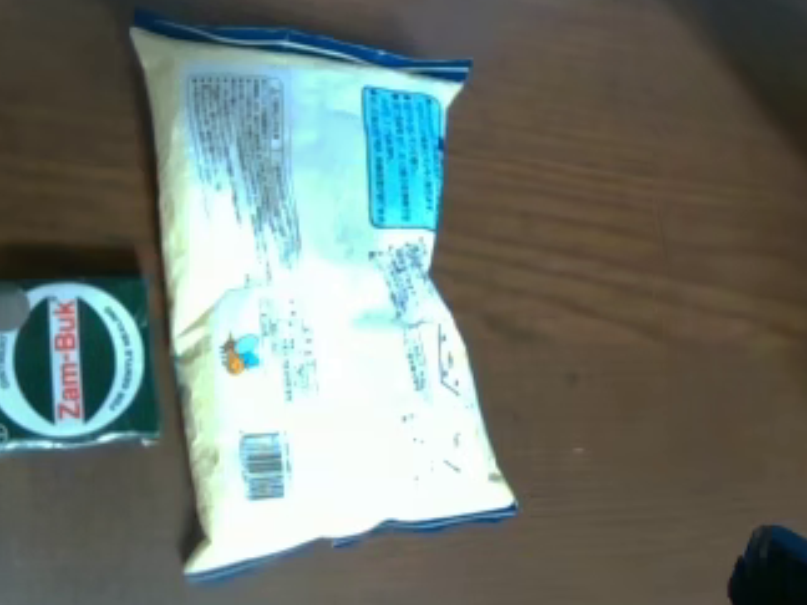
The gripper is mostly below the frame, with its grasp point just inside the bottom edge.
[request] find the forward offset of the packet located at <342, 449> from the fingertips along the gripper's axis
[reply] 175 mm
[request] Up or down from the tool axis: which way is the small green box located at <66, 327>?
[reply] down
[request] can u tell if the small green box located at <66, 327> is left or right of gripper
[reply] left
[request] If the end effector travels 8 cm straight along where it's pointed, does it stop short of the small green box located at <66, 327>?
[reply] yes
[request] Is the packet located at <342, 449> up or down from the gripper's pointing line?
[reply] down
